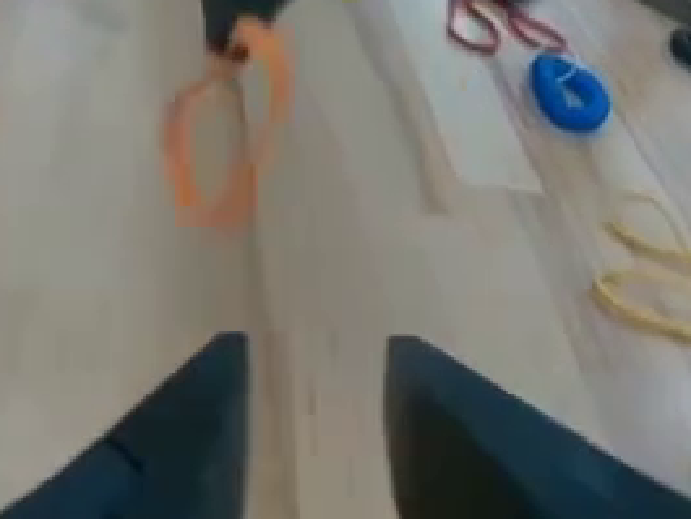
Distance from the spot at [650, 199] to the spot at [457, 418] (cm)? Roughly is fine.
They're about 35 cm apart.
Distance from the spot at [97, 165] to the spot at [397, 108] (cm)? Roughly is fine.
They're about 15 cm apart.
Distance from the spot at [155, 288] to the spot at [14, 314] (cm)? Roughly is fine.
They're about 4 cm apart.
Compare the depth of the spot at [457, 418] and the spot at [97, 165]; which is closer to the camera?
The spot at [457, 418] is nearer.
Estimate depth: the spot at [14, 314]. (in cm) Roughly is fine.
I'd estimate 24 cm.
What's the extra depth of the spot at [155, 288] beyond the spot at [209, 486] (cm)? Roughly is fine.
Depth difference is 20 cm.
Could you estimate how far the spot at [397, 108] is from the camera (cm)? Roughly is fine.
Looks like 39 cm.
I want to know how far the spot at [650, 199] is from the camera. (in cm) Roughly is fine.
About 40 cm.
